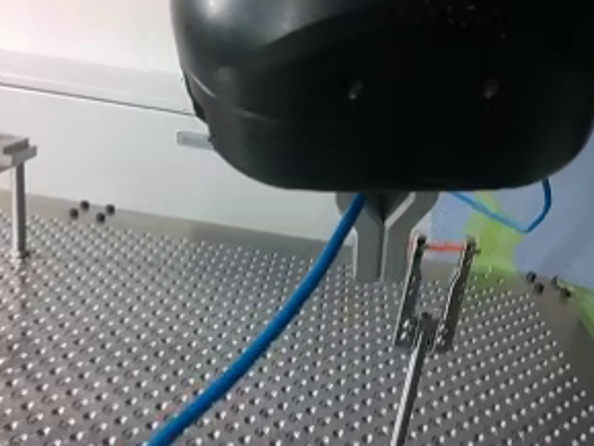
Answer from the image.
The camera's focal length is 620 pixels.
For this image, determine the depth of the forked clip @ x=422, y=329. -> roughly 32.2 centimetres
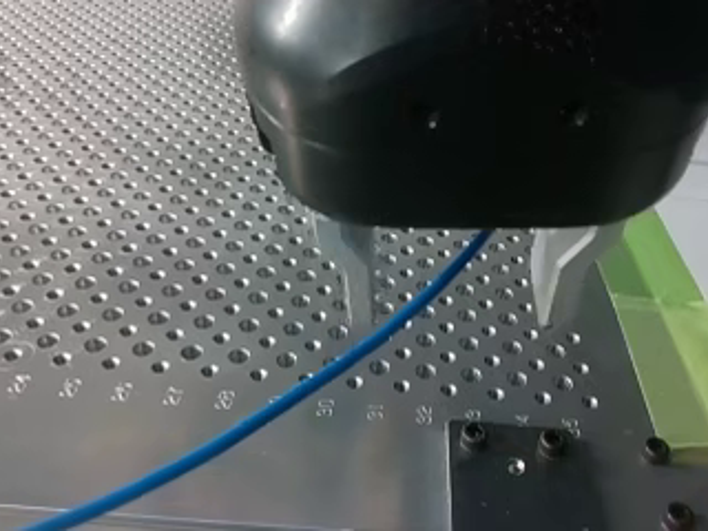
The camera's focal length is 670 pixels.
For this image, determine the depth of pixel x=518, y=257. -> roughly 36.0 centimetres
